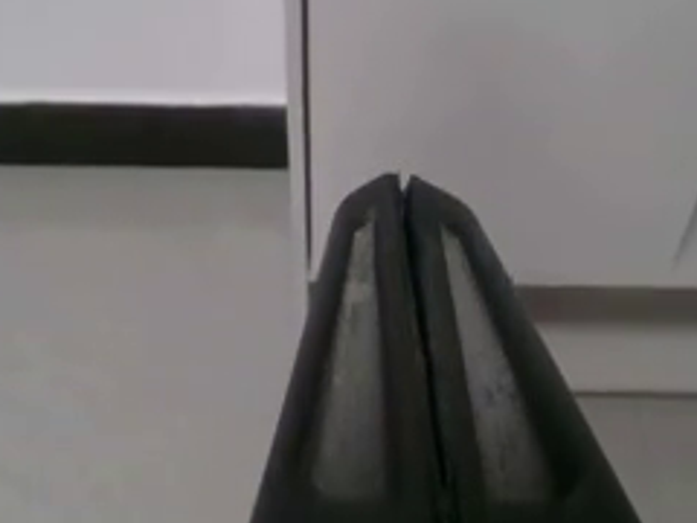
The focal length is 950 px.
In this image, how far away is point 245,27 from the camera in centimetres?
73.0

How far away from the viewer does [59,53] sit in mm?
745

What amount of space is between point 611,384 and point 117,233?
1.321 feet

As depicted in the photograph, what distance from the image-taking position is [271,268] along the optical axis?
0.76 meters

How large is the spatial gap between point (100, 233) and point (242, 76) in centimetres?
17.2

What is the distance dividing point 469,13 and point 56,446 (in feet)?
1.34

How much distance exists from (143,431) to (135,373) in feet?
0.16

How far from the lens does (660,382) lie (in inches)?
27.70

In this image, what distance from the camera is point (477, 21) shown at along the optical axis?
0.46 m

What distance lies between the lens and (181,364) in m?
0.70

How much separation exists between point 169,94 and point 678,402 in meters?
0.46

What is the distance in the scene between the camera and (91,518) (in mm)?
623

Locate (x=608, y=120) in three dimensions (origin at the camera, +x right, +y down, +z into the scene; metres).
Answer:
(0.137, -0.075, 0.508)

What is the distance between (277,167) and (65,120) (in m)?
0.18

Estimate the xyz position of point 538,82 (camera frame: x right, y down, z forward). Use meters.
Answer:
(0.096, -0.091, 0.489)

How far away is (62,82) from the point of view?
763mm

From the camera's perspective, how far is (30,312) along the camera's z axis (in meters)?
0.72

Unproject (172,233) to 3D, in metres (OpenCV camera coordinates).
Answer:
(-0.145, -0.022, 0.772)
